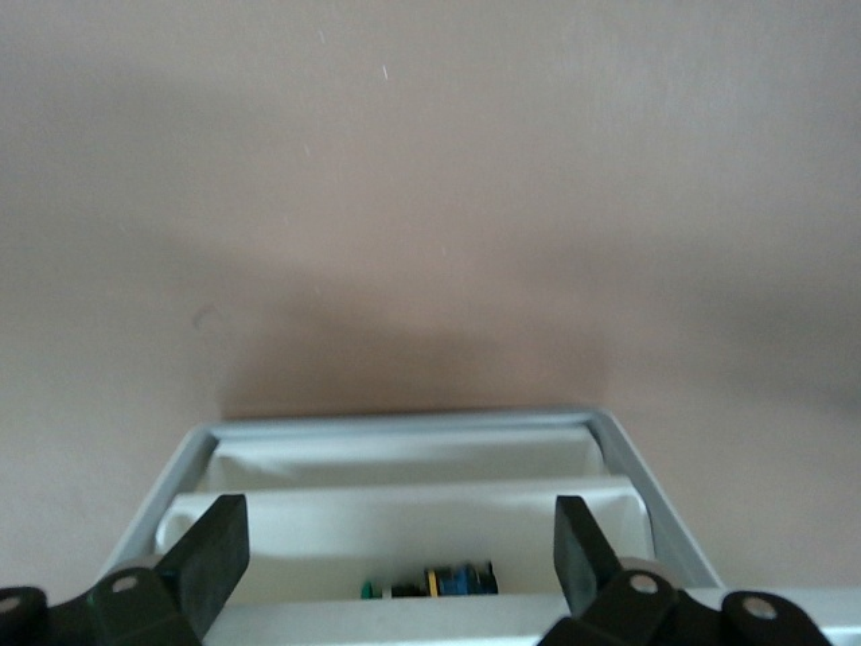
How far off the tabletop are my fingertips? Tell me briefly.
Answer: I'd estimate 18.0 cm.
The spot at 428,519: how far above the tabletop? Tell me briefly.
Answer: Its height is 8.9 cm.
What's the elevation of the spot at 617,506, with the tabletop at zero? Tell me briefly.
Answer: It's 9.3 cm up.
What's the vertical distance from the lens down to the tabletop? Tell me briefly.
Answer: It's 30.3 cm up.
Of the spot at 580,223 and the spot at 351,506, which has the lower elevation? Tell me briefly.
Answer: It's the spot at 580,223.
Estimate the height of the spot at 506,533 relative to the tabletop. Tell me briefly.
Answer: It's 8.8 cm up.
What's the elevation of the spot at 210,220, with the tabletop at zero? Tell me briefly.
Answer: It's 0.0 cm up.
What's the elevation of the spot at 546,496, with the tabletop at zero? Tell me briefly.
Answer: Its height is 9.0 cm.
